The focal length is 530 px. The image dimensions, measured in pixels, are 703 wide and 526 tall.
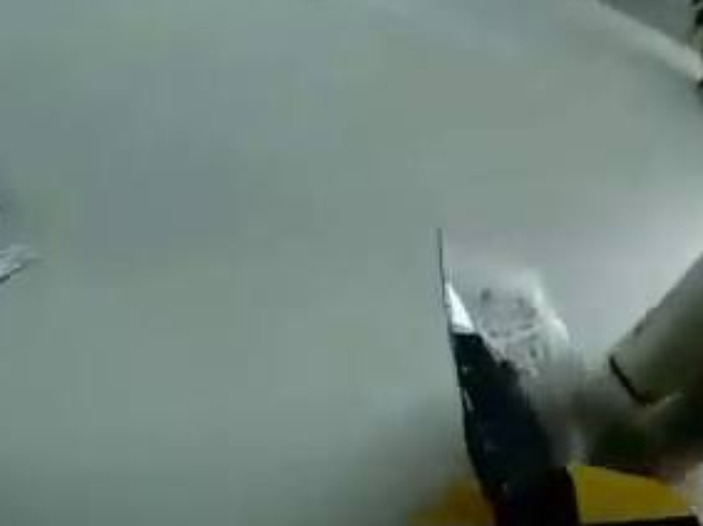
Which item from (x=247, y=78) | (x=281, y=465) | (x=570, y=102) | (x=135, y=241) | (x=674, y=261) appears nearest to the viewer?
(x=281, y=465)

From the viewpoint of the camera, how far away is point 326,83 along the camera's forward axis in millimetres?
309

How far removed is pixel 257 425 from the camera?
15.4 cm

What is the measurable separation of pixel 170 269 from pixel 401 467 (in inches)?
4.05

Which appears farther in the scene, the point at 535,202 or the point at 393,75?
the point at 393,75

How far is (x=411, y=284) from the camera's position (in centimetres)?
21.6

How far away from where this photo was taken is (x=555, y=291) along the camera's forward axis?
0.241m

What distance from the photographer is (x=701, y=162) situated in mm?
494

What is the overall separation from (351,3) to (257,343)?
34.7 centimetres

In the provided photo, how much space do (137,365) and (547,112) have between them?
0.374 m

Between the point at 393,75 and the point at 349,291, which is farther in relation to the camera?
the point at 393,75

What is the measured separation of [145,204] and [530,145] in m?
0.262

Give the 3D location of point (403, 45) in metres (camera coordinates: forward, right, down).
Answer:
(0.394, 0.034, -0.171)

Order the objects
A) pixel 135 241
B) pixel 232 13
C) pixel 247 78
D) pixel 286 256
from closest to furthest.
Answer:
pixel 135 241
pixel 286 256
pixel 247 78
pixel 232 13

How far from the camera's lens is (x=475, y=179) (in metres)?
0.290

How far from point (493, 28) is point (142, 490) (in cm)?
55.0

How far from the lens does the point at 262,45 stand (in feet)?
1.030

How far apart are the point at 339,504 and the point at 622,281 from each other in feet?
0.687

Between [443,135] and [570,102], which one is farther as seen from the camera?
[570,102]

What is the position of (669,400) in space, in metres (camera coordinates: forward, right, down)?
(0.158, 0.109, 0.052)

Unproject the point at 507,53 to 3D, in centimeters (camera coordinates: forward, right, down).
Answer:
(48.2, 14.8, -21.2)

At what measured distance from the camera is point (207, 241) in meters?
0.197

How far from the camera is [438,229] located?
24.7cm
